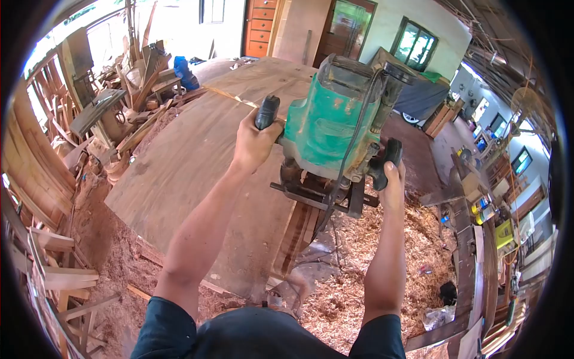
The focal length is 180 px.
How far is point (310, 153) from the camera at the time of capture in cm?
28.4

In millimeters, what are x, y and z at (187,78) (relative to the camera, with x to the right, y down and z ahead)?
(-1529, -1683, 2325)

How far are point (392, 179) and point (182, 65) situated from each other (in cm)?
312.4

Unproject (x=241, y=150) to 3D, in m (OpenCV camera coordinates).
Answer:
(-0.069, -0.055, 0.304)

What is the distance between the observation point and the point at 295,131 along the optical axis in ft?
0.983

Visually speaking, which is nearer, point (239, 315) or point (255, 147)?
point (255, 147)

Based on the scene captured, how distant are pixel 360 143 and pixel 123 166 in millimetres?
2067

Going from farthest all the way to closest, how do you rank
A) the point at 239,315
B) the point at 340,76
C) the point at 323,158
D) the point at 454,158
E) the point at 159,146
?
the point at 454,158, the point at 159,146, the point at 239,315, the point at 323,158, the point at 340,76

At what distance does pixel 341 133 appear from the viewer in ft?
0.782

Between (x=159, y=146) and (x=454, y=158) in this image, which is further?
(x=454, y=158)

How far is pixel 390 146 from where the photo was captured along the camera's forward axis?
0.286 meters

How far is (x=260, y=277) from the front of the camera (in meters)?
0.638

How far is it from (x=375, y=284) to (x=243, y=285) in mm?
497

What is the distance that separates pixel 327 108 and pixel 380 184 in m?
0.182

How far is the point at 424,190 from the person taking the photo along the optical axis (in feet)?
6.943

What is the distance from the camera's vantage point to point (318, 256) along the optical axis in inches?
58.39

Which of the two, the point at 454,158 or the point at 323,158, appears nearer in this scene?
the point at 323,158

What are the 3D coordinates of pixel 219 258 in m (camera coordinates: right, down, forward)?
(-0.253, 0.302, 0.660)

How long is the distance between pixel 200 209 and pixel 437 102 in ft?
15.463

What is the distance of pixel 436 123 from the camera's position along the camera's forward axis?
3058mm

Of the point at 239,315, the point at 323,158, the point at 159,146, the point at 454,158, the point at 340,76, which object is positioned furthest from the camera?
the point at 454,158

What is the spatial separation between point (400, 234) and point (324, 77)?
1.042 ft

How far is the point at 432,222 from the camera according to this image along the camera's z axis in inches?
66.26
